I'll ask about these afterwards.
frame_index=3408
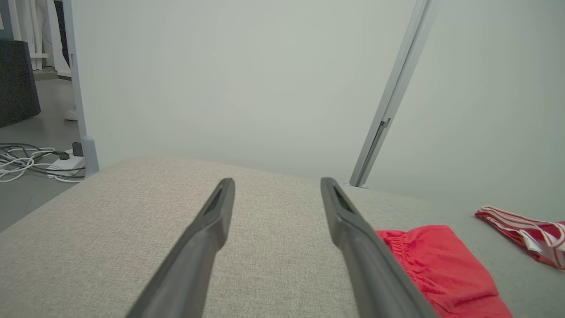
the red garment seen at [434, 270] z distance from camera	23.8 centimeters
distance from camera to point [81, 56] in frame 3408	62.9 centimeters
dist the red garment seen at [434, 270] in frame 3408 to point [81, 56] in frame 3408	100.1 centimeters
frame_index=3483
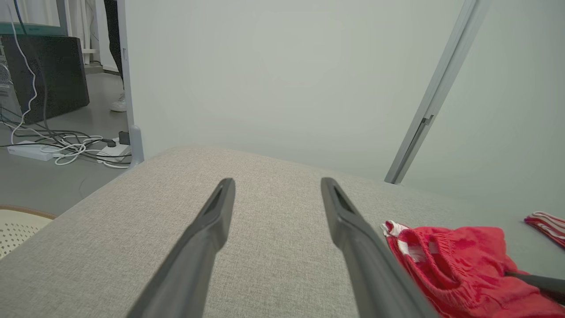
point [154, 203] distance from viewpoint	29.1 centimeters
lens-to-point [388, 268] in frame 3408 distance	6.1 centimeters
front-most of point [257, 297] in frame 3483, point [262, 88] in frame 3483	point [257, 297] in frame 3483
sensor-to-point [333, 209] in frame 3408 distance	8.3 centimeters
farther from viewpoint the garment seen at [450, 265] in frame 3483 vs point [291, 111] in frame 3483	point [291, 111] in frame 3483
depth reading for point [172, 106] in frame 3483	76.7 centimeters
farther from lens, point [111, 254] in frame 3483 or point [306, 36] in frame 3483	point [306, 36] in frame 3483
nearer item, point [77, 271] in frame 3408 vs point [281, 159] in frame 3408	point [77, 271] in frame 3408
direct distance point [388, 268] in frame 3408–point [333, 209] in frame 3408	2.8 centimeters
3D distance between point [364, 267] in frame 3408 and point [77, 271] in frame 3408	27.5 centimeters
